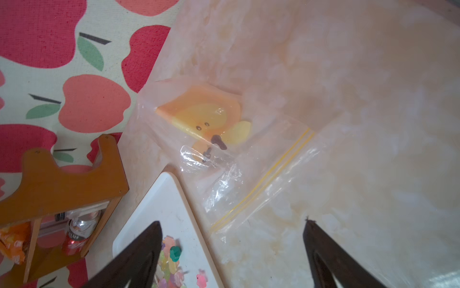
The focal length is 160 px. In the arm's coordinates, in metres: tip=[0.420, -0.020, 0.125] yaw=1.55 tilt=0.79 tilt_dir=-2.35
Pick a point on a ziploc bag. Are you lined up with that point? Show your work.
Ziploc bag: at (232, 144)
Where the gripper would land if lowered straight down: (290, 190)
Error right in the picture ≈ -0.081 m
Error up in the picture ≈ 0.049 m
Picture right, in the arm's axes = (cos(yaw), sin(yaw)) = (cos(1.55), sin(1.55)) = (0.021, 1.000)
Picture up, in the arm's axes = (-sin(yaw), cos(yaw)) = (-1.000, 0.021)
Move = error right * picture right + error up * picture up = -0.081 * (0.021, 1.000) + 0.049 * (-1.000, 0.021) = (-0.051, -0.080) m
Goal = tip + move = (0.420, -0.020) + (-0.051, -0.080) = (0.369, -0.100) m
Distance to move = sqrt((-0.051)^2 + (-0.080)^2) = 0.095 m
Lined up (within 0.02 m)? 0.095 >= 0.02, so no
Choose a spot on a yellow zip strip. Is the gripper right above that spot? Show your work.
Yellow zip strip: at (213, 229)
Where the gripper would land if lowered straight down: (290, 190)
Error right in the picture ≈ -0.118 m
Error up in the picture ≈ -0.075 m
Picture right, in the arm's axes = (cos(yaw), sin(yaw)) = (cos(1.55), sin(1.55)) = (0.021, 1.000)
Picture up, in the arm's axes = (-sin(yaw), cos(yaw)) = (-1.000, 0.021)
Move = error right * picture right + error up * picture up = -0.118 * (0.021, 1.000) + (-0.075) * (-1.000, 0.021) = (0.073, -0.120) m
Goal = tip + move = (0.420, -0.020) + (0.073, -0.120) = (0.493, -0.140) m
Distance to move = sqrt(0.073^2 + (-0.120)^2) = 0.140 m
Lined up (within 0.02 m)? 0.140 >= 0.02, so no
